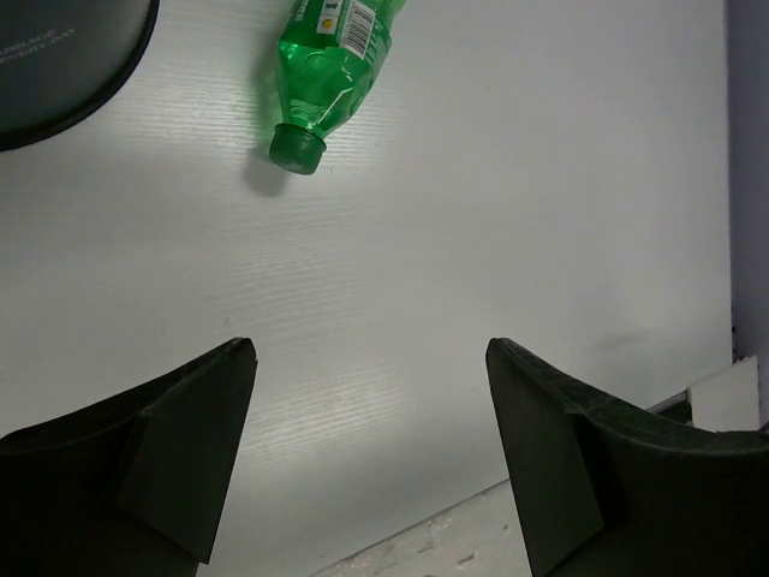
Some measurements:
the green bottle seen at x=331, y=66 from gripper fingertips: 18.9 cm
